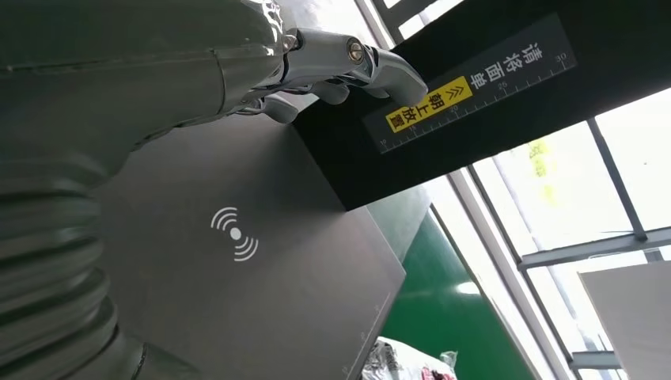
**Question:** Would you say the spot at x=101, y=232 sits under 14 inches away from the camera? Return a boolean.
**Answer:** true

